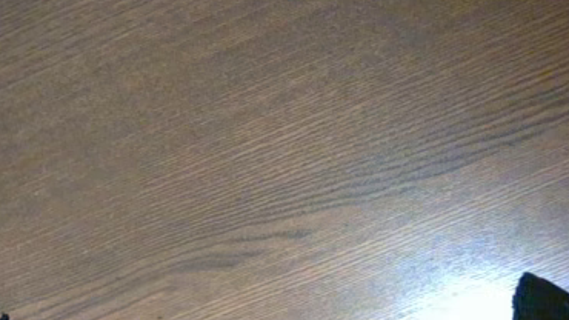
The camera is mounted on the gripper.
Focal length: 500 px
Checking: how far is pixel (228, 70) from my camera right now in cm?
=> 32.8 centimetres
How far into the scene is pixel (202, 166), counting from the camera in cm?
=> 33.2 centimetres
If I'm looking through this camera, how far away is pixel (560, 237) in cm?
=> 35.1 centimetres
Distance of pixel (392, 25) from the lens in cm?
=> 33.3 centimetres
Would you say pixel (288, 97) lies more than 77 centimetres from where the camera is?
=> no
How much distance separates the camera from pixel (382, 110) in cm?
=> 33.7 centimetres
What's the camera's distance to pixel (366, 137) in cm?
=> 33.7 centimetres
